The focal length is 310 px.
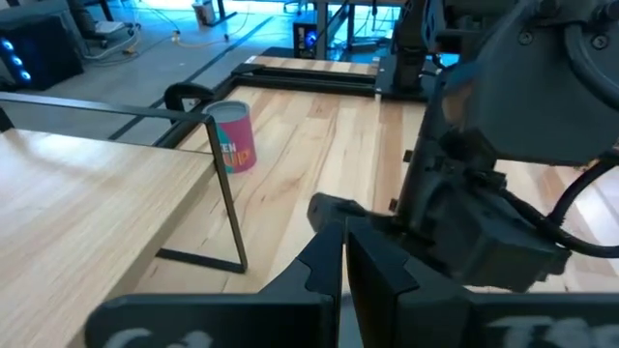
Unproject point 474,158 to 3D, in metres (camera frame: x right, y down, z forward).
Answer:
(0.103, -0.012, 0.199)

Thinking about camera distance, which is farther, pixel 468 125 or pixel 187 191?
pixel 187 191

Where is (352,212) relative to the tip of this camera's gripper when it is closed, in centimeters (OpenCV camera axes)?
(1.5, 0.3, 9.1)

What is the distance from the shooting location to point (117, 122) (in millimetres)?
2198

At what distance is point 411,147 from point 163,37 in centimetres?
404.3

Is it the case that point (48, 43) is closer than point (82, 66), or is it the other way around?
point (48, 43)

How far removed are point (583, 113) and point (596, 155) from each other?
0.017 meters

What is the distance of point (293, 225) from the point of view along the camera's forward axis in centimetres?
37.7

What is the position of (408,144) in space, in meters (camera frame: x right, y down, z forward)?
(0.156, -0.054, 0.511)

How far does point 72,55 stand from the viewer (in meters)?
2.776

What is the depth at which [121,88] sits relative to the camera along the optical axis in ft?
8.572

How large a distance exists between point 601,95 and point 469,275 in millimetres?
99

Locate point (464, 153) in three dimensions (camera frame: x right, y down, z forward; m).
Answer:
(0.097, -0.016, 0.199)

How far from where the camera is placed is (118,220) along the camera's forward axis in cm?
18.6

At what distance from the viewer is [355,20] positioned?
2982 millimetres

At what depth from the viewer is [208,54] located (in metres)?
3.229

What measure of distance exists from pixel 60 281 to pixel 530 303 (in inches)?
7.69

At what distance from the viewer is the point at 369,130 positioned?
54.4 centimetres

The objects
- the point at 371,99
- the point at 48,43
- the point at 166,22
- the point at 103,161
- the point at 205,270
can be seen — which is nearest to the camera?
the point at 103,161

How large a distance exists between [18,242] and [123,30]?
13.895 feet

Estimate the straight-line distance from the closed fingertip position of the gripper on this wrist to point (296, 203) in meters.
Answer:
0.298

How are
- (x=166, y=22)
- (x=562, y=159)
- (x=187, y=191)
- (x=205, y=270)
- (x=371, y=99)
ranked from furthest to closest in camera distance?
(x=166, y=22), (x=371, y=99), (x=205, y=270), (x=187, y=191), (x=562, y=159)

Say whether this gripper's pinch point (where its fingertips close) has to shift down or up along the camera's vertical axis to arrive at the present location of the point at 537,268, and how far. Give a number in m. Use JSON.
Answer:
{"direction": "down", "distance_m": 0.028}

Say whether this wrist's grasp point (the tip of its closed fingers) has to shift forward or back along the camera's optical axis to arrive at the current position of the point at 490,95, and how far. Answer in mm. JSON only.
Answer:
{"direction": "forward", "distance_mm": 21}

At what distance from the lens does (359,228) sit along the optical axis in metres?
0.095

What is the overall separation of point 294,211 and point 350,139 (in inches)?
7.30
